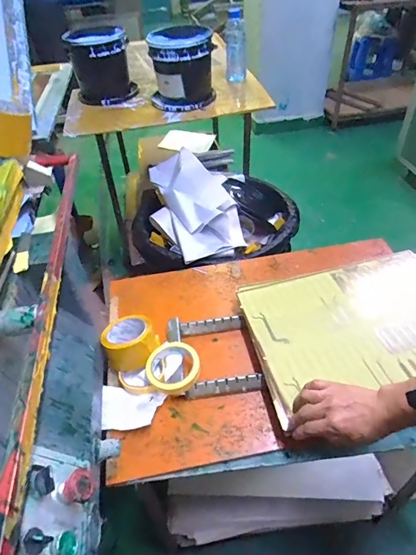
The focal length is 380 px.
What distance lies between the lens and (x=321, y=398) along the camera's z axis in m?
0.55

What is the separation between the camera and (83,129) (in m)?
1.21

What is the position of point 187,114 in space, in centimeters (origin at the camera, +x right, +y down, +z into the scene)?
(-6.4, -51.4, 119.2)

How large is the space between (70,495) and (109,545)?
27.42 inches

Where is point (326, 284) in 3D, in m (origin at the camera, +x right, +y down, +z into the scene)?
(0.261, 0.015, 0.827)

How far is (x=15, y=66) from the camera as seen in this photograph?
1.05 m

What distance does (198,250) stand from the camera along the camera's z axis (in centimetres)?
110.5

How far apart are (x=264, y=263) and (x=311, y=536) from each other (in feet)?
2.59

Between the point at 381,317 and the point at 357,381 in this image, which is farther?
the point at 381,317

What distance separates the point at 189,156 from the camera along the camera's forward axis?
113.3 cm

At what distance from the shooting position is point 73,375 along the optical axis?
59.3cm

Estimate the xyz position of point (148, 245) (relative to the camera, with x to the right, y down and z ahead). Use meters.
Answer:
(-0.181, -0.100, 1.158)

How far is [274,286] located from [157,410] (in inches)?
14.10

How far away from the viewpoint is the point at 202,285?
913 millimetres

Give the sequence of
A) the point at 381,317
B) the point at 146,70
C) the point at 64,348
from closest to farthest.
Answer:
the point at 64,348 → the point at 381,317 → the point at 146,70

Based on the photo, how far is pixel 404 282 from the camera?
0.81 m

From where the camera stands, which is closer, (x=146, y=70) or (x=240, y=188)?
(x=240, y=188)

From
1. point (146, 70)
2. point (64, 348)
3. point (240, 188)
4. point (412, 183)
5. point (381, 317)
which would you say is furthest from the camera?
point (412, 183)

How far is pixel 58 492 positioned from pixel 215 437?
0.27 m

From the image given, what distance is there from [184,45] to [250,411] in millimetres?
1039

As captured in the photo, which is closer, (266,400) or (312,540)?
(266,400)

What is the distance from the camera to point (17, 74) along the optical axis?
105.2 centimetres

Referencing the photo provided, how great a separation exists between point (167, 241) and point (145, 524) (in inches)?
30.79
